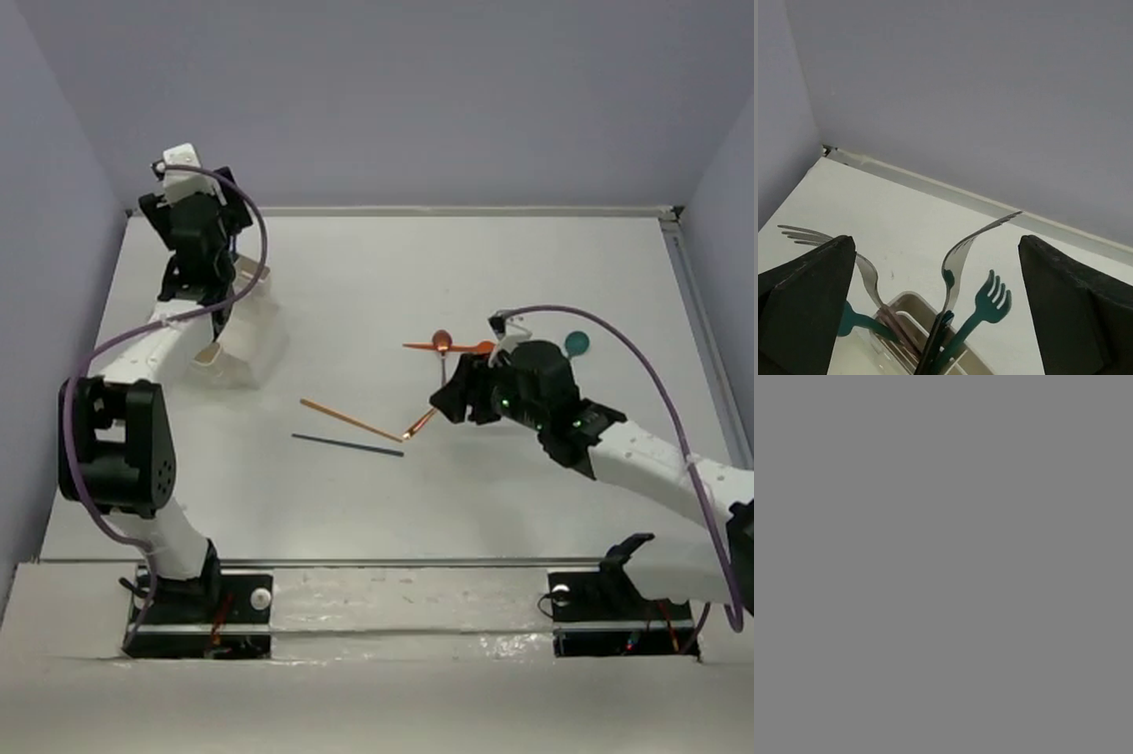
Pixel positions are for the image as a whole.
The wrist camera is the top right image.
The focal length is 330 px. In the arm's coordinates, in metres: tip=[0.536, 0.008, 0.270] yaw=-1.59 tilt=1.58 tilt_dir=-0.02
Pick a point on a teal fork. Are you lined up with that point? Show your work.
Teal fork: at (987, 304)
Where the gripper would land, going straight down: (918, 332)
Offset right in the image ≈ 0.040 m
Offset up in the image ≈ 0.000 m
Image right, in the arm's axes = (cos(yaw), sin(yaw)) = (cos(-1.59), sin(-1.59)) = (-0.019, -1.000)
Image up, in the arm's axes = (-sin(yaw), cos(yaw)) = (1.000, -0.019)
Move = offset right · image right + offset up · image up = 0.040 · (-0.019, -1.000) + 0.000 · (1.000, -0.019) = (-0.001, -0.040) m
Target = tip + move = (0.536, 0.008) + (-0.001, -0.040) = (0.535, -0.032) m
Length of the move = √((-0.001)² + (-0.040)²) = 0.040 m
Lined up (within 0.02 m)? 0.040 ≥ 0.02, so no
